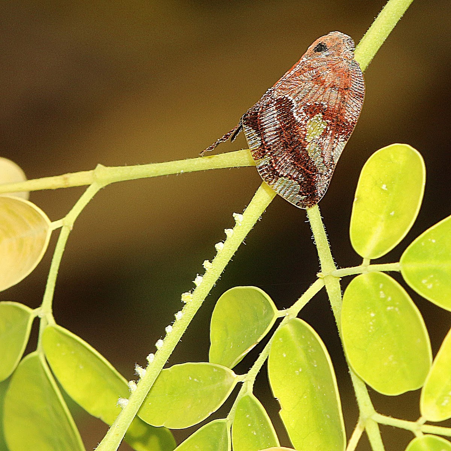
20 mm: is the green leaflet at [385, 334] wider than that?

No

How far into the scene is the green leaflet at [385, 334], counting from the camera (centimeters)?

Roughly 6.1 cm

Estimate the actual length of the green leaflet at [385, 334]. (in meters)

Roughly 0.011 m

